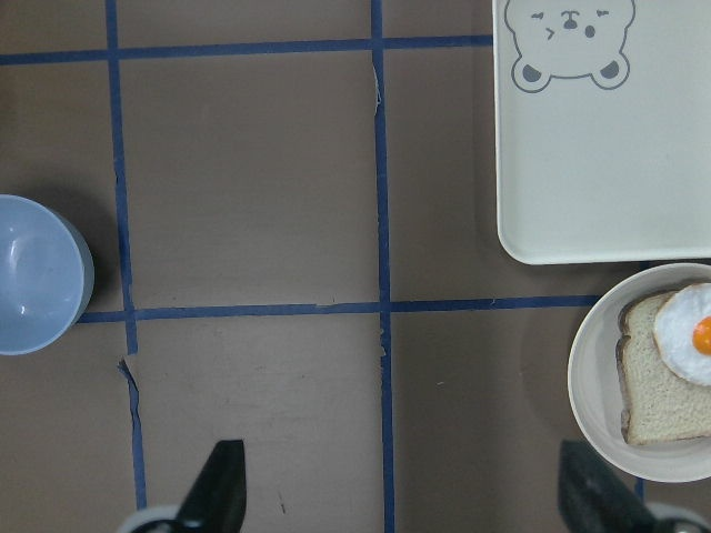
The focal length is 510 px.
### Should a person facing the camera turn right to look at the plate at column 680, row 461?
no

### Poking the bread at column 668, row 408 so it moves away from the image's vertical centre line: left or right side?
left

